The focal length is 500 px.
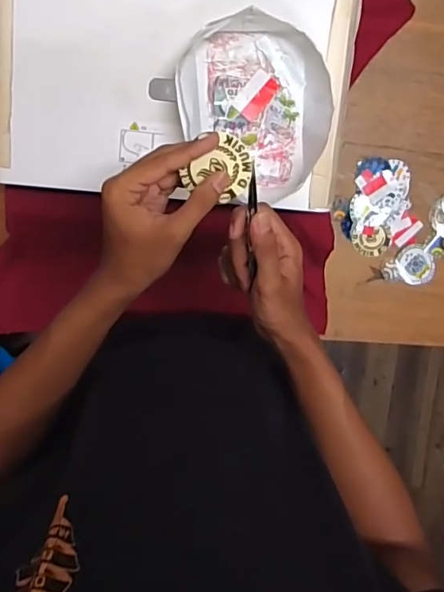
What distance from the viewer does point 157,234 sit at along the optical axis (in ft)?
1.31

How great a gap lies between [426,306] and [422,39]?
0.41m

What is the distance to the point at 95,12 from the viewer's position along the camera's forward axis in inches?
20.66

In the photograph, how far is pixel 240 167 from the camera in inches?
15.93

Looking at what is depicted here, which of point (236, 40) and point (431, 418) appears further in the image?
point (431, 418)

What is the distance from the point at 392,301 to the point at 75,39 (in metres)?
0.58

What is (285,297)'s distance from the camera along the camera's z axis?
436mm

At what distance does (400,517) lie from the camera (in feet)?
1.57

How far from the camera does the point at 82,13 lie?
52.5 centimetres

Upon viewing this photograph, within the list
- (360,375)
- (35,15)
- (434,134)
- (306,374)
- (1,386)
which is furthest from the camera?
(360,375)

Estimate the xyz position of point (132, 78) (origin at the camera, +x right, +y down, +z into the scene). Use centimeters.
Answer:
(-10.0, -24.3, 54.0)

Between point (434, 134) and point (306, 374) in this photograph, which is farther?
point (434, 134)

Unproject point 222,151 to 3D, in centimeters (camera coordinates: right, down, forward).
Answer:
(0.0, -11.9, 39.9)

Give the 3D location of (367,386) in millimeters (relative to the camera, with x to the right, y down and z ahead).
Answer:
(485, 298, 1669)

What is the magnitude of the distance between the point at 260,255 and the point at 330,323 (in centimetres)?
39.8

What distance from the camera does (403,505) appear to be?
47.7cm

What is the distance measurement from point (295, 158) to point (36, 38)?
31.7 centimetres

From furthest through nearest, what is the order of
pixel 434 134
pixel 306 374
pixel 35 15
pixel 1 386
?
pixel 434 134 → pixel 35 15 → pixel 306 374 → pixel 1 386

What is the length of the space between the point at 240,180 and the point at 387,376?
140.8 centimetres

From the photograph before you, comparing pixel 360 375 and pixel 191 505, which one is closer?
pixel 191 505

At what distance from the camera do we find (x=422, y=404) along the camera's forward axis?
66.58 inches

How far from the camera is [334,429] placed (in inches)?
18.88

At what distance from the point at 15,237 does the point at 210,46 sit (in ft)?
1.21
